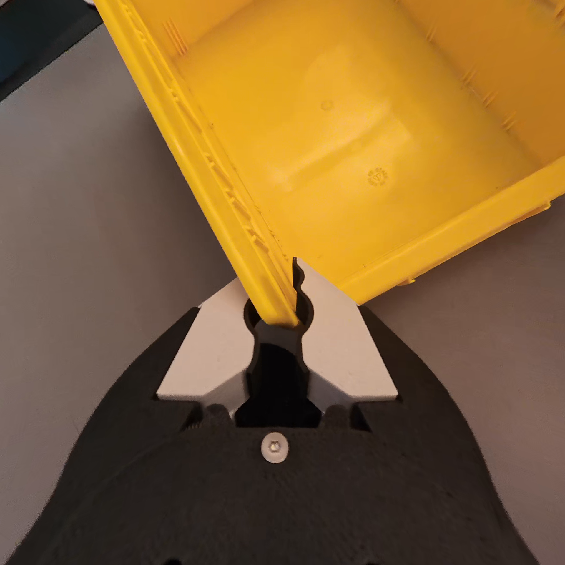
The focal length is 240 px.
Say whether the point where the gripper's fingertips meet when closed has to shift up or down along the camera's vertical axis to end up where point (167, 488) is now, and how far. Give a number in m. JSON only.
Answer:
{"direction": "down", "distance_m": 0.053}

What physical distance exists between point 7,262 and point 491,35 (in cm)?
43.6

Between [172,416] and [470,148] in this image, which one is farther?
[470,148]

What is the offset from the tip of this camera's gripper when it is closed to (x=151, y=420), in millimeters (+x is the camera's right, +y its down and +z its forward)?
(-32, 49, -94)

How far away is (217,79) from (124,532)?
28.3cm

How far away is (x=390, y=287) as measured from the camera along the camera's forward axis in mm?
129

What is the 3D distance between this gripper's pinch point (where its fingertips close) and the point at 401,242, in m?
0.092

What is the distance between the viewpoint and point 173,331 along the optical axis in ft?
0.277

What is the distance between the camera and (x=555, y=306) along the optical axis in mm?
156

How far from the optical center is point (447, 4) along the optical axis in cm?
16.2

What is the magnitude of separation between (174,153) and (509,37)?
0.210 metres

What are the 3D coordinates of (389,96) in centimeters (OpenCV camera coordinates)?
(8.4, -14.6, 18.6)

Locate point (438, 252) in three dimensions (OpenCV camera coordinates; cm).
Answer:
(8.2, -1.6, 12.5)

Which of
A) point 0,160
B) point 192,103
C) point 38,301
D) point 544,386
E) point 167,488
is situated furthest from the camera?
point 0,160

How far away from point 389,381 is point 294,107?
0.716 feet

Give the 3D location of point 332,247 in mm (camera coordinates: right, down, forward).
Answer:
(38, -27, 182)

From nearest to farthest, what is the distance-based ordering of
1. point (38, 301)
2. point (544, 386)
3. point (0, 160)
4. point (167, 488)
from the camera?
point (167, 488)
point (544, 386)
point (38, 301)
point (0, 160)

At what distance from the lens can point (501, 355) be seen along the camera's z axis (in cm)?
15.9

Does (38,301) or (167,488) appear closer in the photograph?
(167,488)

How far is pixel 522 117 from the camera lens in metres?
0.157

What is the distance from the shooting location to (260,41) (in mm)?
208

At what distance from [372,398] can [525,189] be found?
140 mm

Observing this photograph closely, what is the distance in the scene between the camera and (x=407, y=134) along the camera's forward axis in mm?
181

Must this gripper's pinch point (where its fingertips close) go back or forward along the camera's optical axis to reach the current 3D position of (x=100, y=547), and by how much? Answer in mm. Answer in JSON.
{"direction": "back", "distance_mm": 114}

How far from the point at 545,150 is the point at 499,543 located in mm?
220

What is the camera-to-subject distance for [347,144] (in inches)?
7.40

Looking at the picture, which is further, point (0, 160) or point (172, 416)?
point (0, 160)
